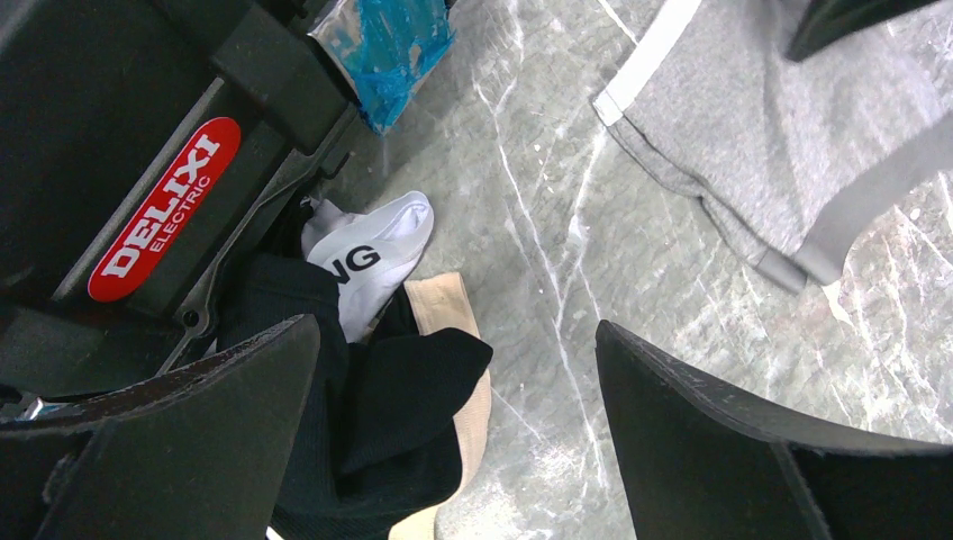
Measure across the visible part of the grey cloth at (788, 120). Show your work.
Actual size: about 18.4 cm
Edge pixels: (687, 27), (884, 209)
Size in the image = sqrt((884 - 687)^2 + (209 - 27)^2) = 268 px
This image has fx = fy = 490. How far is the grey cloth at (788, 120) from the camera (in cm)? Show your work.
Depth = focal length * actual size / size in the image = 490 * 18.4 / 268 = 33.6 cm
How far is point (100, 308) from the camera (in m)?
0.168
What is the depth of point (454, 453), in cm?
26.0
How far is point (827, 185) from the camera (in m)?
0.329
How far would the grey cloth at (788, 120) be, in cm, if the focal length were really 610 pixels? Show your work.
Depth = focal length * actual size / size in the image = 610 * 18.4 / 268 = 41.9 cm
